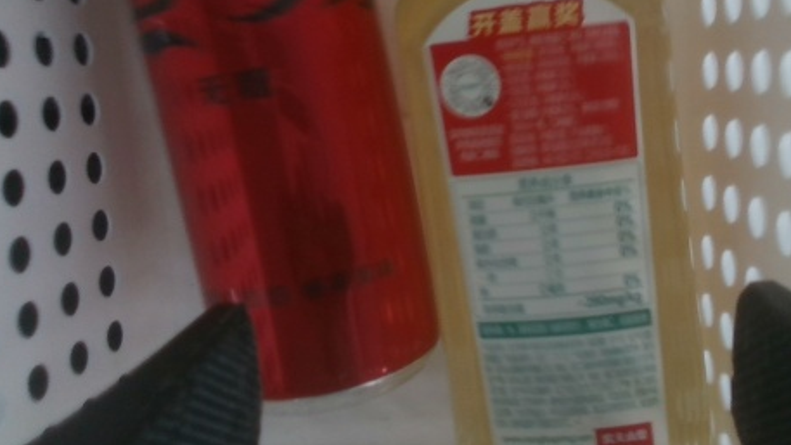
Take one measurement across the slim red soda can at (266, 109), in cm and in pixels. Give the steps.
True size ≈ 5.3 cm
Edges: (167, 134), (390, 78)
Size in the image = √((390 - 167)² + (134 - 78)²) = 230 px
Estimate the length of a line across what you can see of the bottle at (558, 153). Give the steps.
True size ≈ 5.6 cm
Edges: (415, 170), (675, 141)
Size in the image = √((675 - 415)² + (170 - 141)²) = 262 px
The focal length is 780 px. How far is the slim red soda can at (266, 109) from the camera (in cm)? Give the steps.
Distance = focal length × true size / size in the image = 780 × 5.3 / 230 = 18.0 cm
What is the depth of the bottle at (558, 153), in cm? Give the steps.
Distance = focal length × true size / size in the image = 780 × 5.6 / 262 = 16.7 cm
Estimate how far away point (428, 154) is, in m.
0.167
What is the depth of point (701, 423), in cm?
17.6
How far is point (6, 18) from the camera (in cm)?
18.0
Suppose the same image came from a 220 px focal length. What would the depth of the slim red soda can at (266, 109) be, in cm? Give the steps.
Distance = focal length × true size / size in the image = 220 × 5.3 / 230 = 5.1 cm
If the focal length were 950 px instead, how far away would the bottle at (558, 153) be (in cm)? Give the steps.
Distance = focal length × true size / size in the image = 950 × 5.6 / 262 = 20.3 cm
